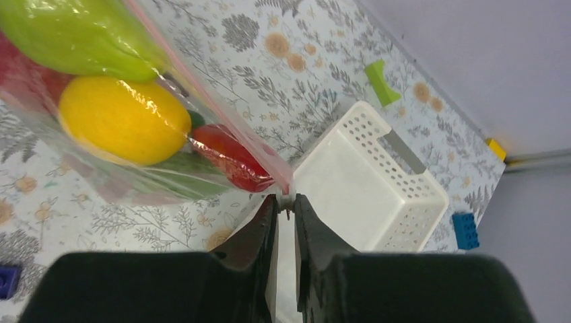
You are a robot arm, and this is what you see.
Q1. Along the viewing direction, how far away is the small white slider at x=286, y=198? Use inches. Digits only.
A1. 5.4

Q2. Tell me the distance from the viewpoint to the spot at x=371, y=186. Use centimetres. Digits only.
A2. 48.5

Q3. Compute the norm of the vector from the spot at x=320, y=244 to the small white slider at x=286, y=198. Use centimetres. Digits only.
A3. 5.4

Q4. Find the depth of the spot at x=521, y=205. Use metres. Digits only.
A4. 0.549

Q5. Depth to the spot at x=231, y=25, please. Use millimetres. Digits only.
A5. 440

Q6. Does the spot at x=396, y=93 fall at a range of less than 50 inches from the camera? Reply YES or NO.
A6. YES.

